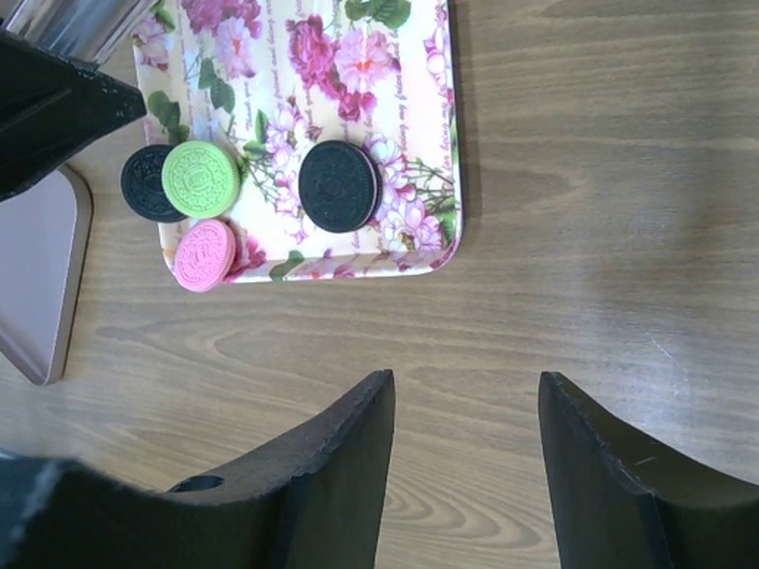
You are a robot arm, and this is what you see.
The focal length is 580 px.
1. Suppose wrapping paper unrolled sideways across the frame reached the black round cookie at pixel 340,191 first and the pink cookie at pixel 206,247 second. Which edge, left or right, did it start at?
right
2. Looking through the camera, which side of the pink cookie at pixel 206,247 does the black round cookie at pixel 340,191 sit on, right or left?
right
